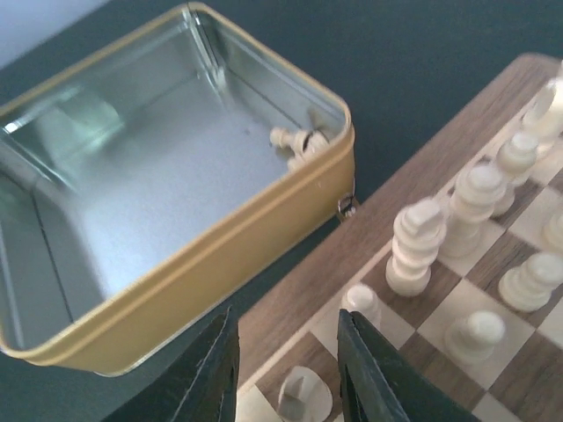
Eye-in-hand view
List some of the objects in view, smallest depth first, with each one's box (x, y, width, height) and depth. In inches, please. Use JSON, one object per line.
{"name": "white chess piece", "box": [385, 198, 61, 98], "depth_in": 4.1}
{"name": "white chess piece", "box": [341, 283, 40, 46], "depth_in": 4.2}
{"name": "white chess piece", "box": [444, 310, 62, 55], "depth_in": 4.4}
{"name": "white chess piece", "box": [440, 164, 67, 94], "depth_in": 4.4}
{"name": "white chess piece", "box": [499, 252, 64, 60], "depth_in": 4.8}
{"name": "white chess piece", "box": [492, 132, 46, 84], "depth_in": 4.9}
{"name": "white chess piece", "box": [277, 367, 56, 55], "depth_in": 5.2}
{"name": "white chess piece", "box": [542, 209, 21, 46], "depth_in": 5.5}
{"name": "white chess piece", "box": [522, 76, 41, 82], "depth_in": 5.7}
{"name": "wooden chessboard", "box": [237, 55, 326, 367], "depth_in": 5.8}
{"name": "white chess piece", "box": [287, 155, 19, 16], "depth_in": 8.2}
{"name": "white chess piece", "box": [270, 127, 58, 29], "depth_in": 8.2}
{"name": "tan plastic bin", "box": [0, 4, 355, 371], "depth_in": 9.5}

